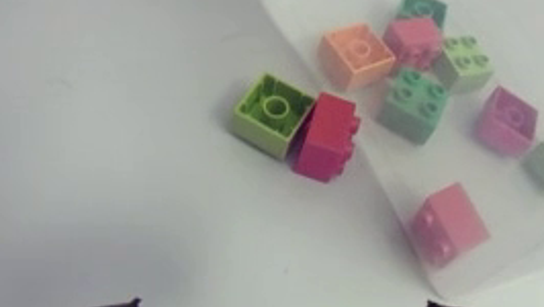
- What's the z-distance of the table at [64, 97] from the camera (cm)? Round it. Say it as you would aloud.
- Twenty-five centimetres.
- depth of the spot at pixel [174, 52]
Measure in cm. Round it. Say it as you would aloud.
- Twenty-seven centimetres.
- Can you tell how far the spot at pixel [232, 273] is from the camera (cm)? Round it. Say it as you would aloud.
- Twenty-one centimetres.
- Which lies at the greater depth: the spot at pixel [279, 66] or the spot at pixel [393, 132]?
- The spot at pixel [279, 66].
- Can you tell how far the spot at pixel [379, 15] is from the camera (cm)? Round it. Say it as you would aloud.
- Twenty-one centimetres.
